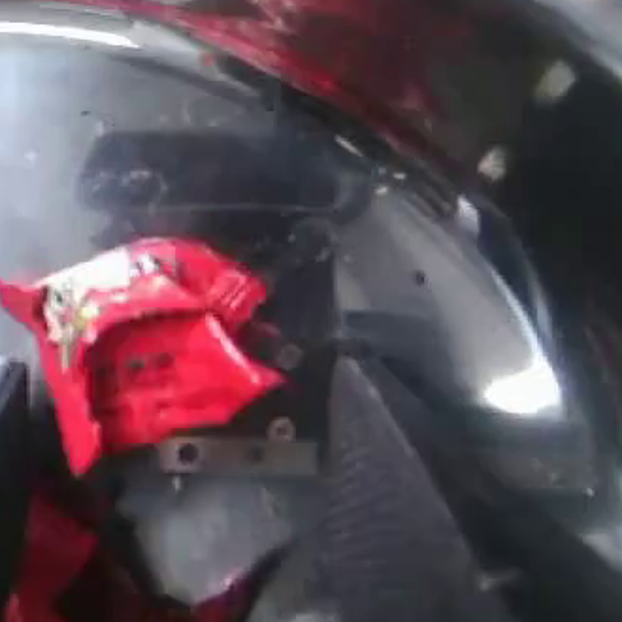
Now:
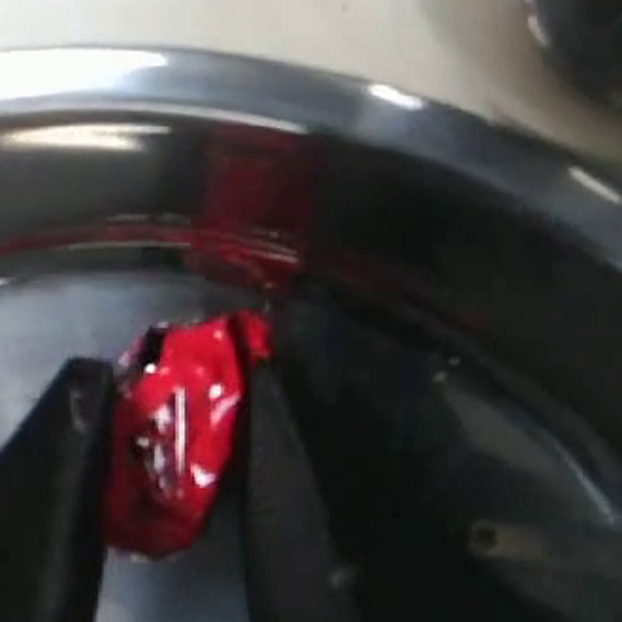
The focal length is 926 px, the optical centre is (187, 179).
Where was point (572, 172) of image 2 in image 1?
out of view
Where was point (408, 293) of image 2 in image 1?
[356, 86]
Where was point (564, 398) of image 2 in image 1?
[496, 209]
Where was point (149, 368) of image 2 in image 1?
on the gripper
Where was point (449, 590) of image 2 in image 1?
on the gripper
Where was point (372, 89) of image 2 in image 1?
out of view
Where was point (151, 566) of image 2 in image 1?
on the gripper
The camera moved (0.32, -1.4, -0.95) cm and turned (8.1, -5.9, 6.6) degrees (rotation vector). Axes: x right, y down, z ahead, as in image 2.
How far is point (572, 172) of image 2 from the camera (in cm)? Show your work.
In image 1: out of view, so can't triangulate
Depth by eye ≈ 10.4 cm
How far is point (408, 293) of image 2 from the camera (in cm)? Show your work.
In image 1: (356, 86)
Lens distortion: small
Corrected for the turn = (356, 86) rotated by (-8.1, 5.9, -6.6) degrees = (451, 192)
Parallax in y = 192 - 293 = -101 px
Pixels from centre = 192 - 179 = 13 px
Depth = (focal length · move down - pixels from centre · move ahead) / parallax = (926 · (-1.4) - 13 · (-0.95)) / (-101) = (-1296.4 - (-12.35)) / (-101) = -1284.05 / (-101) = 12.7 cm
